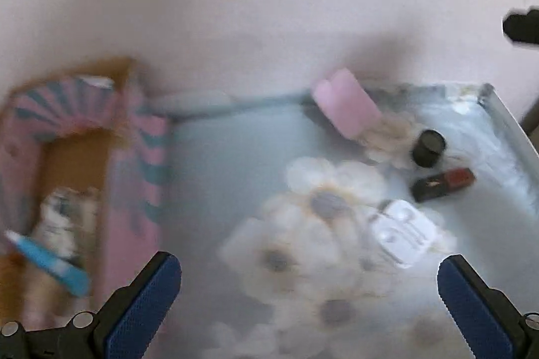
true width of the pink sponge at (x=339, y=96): 7 centimetres
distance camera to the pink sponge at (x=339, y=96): 33 centimetres
